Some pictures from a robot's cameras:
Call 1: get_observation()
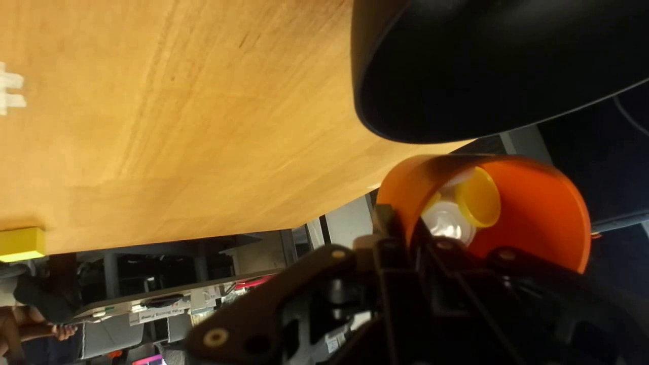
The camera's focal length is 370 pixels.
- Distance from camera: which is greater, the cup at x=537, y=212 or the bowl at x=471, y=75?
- The farther one is the bowl.
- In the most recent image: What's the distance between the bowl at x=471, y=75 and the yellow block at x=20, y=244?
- Somewhere around 17.6 inches.
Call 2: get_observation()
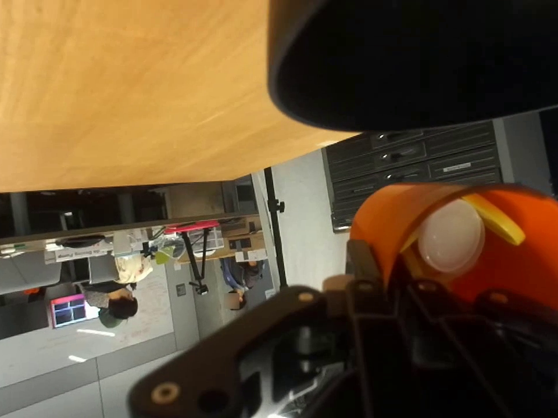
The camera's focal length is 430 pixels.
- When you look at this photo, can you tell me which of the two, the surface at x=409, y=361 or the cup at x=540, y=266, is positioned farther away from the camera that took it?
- The cup at x=540, y=266, by depth.
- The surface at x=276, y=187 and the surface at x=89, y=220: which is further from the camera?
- I'd go with the surface at x=89, y=220.
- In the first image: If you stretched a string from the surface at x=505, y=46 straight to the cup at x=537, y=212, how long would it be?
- Roughly 3.8 inches in a straight line.
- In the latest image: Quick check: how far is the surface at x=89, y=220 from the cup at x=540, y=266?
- Roughly 111.5 inches in a straight line.
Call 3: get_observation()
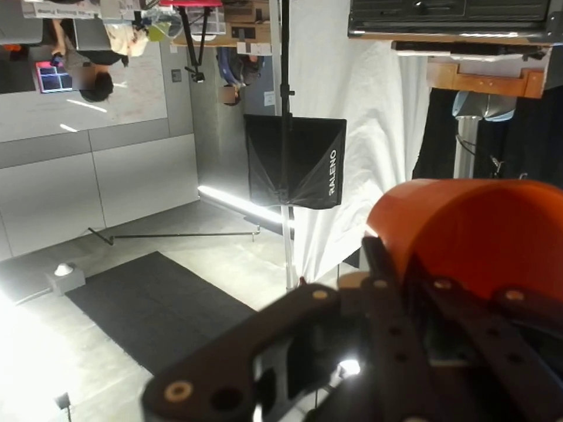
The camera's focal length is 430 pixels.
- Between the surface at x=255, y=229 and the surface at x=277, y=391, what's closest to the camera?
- The surface at x=277, y=391 sits closer.
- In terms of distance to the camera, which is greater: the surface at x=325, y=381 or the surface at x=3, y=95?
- the surface at x=3, y=95
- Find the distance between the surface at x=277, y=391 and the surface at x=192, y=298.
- The distance is about 169.7 inches.
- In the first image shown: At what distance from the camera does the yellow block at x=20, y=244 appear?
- It's 15.0 inches away.
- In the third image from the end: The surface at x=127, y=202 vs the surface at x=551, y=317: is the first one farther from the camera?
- yes
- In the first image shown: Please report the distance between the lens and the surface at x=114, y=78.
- I'd estimate 7.6 inches.
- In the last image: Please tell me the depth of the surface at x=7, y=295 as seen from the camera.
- Approximately 175.7 inches.
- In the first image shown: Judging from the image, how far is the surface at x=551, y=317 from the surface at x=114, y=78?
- 8.5 inches or so.
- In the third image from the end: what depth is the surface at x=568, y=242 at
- 6.0 inches from the camera.
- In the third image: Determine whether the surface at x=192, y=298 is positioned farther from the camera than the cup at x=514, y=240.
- yes
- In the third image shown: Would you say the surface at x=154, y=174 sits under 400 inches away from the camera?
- yes
